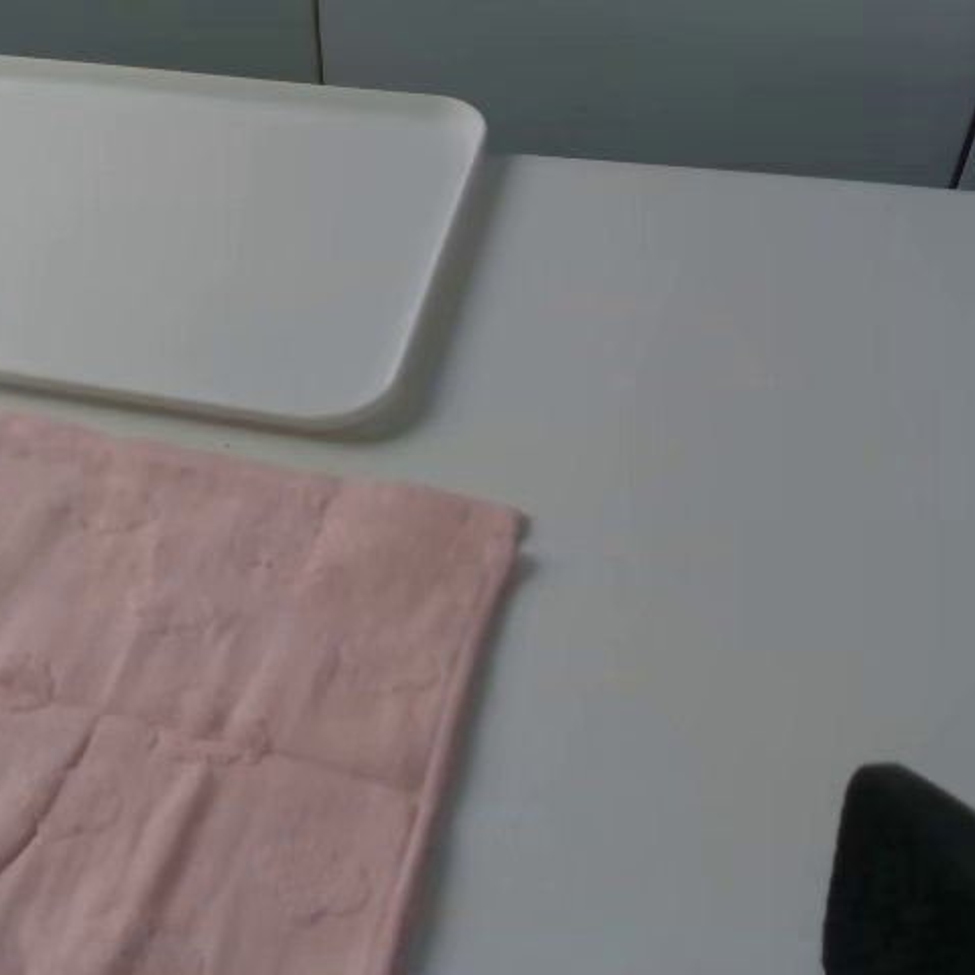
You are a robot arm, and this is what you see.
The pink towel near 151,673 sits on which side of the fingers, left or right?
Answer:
Left.
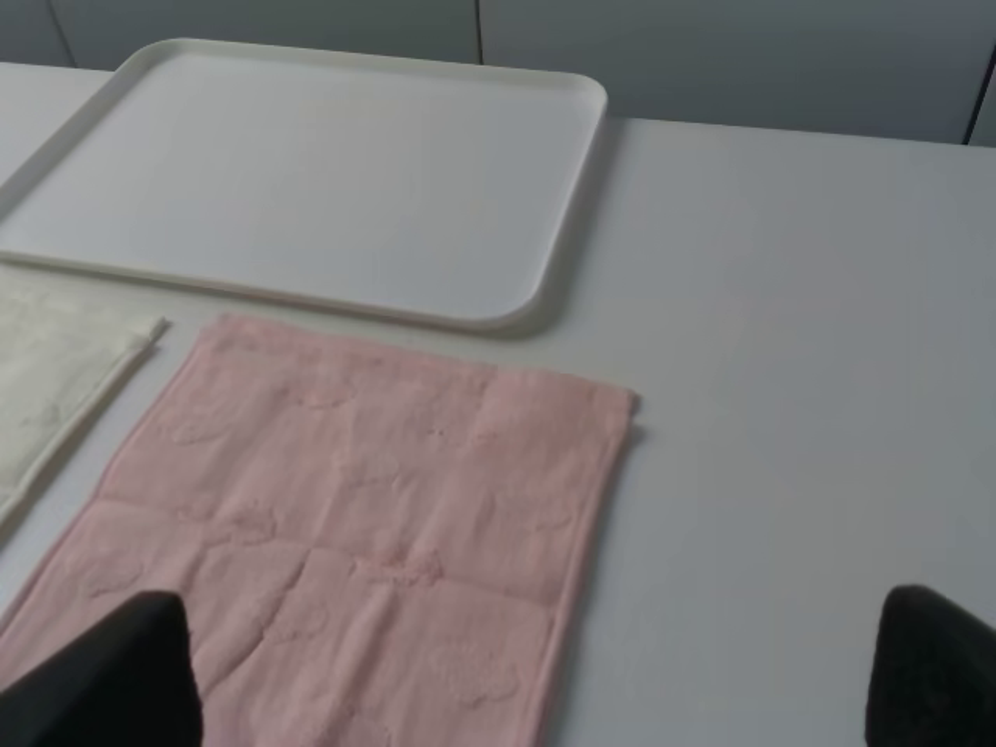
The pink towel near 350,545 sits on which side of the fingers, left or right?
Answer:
Left.
